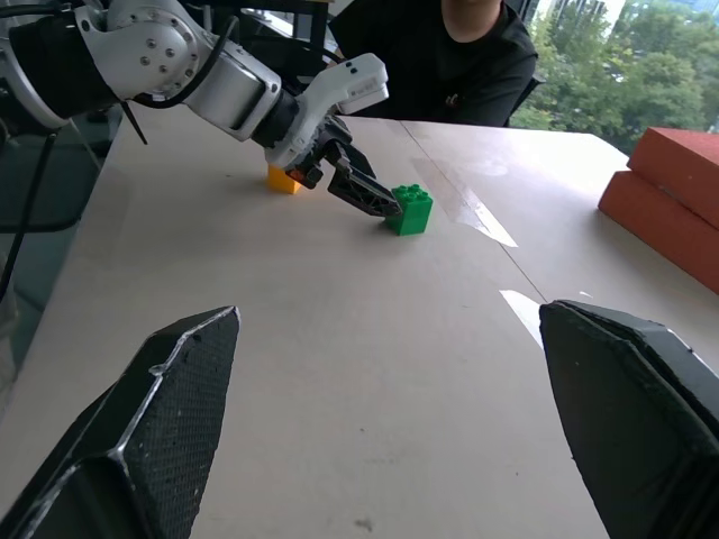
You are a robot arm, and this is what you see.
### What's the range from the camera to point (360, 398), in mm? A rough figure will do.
267 millimeters.

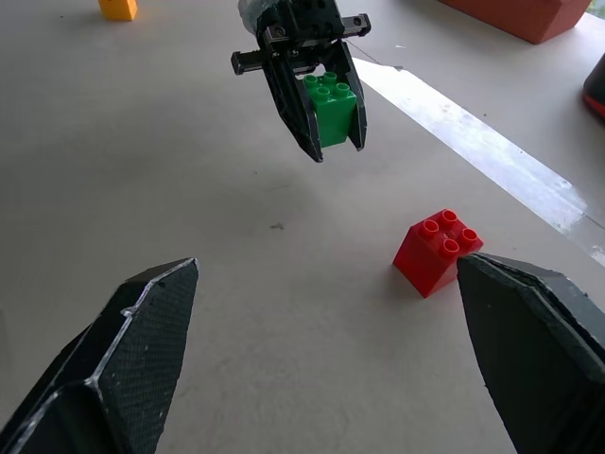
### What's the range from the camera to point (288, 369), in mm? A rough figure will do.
180 millimeters.

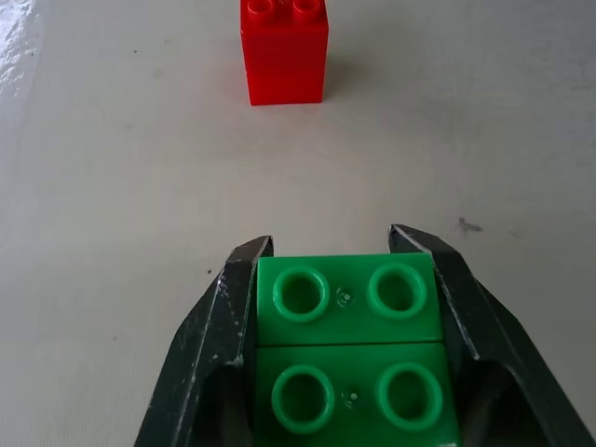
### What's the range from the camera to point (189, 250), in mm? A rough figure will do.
127 millimeters.

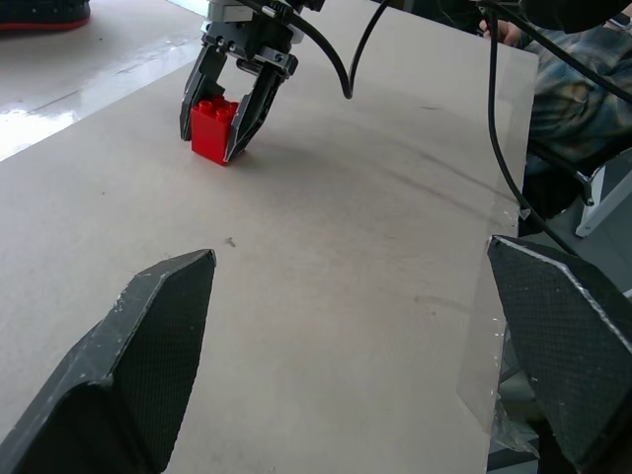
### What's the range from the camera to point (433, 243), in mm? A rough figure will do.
264 millimeters.

